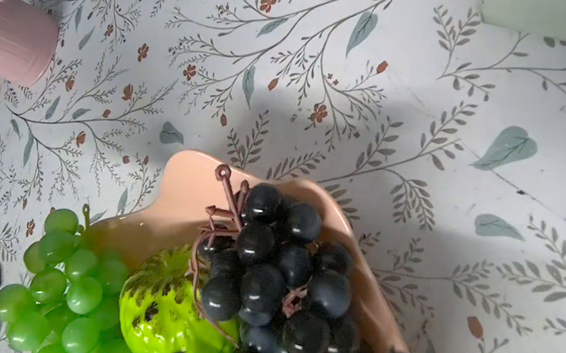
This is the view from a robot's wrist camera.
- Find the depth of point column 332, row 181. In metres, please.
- Approximately 0.267 m
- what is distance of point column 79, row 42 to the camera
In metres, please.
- Approximately 0.464 m
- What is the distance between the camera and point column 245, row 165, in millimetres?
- Approximately 306 mm
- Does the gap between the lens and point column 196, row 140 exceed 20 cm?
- Yes
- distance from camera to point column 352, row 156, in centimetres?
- Approximately 26.3 cm
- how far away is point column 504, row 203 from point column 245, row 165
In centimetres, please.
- Approximately 17.3 cm
